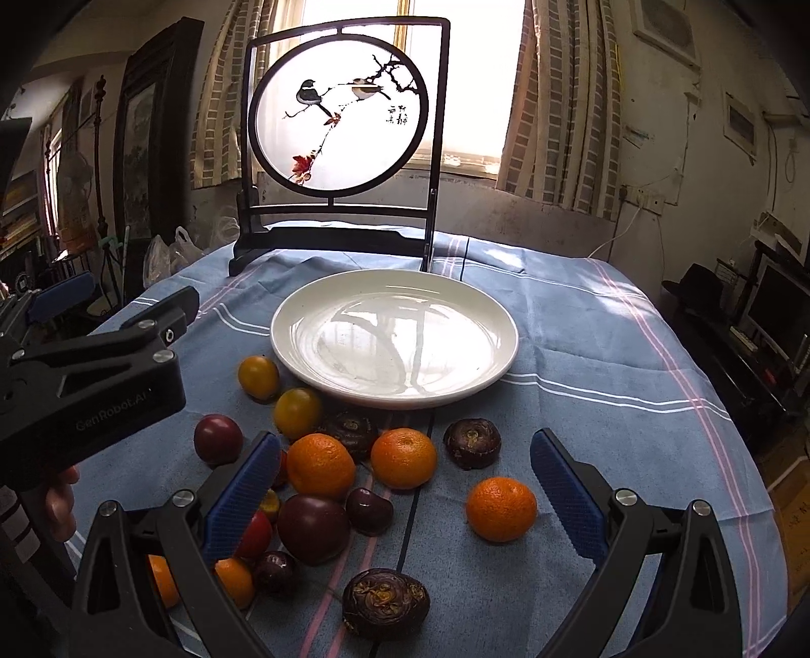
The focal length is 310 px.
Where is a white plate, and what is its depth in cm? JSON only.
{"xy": [383, 339], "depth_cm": 33.2}
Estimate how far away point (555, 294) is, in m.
0.481
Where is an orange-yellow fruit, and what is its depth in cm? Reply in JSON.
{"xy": [501, 508], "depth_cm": 15.3}
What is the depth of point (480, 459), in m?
0.203
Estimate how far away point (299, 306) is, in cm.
34.4
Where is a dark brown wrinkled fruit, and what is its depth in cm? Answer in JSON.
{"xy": [386, 604], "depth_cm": 11.2}
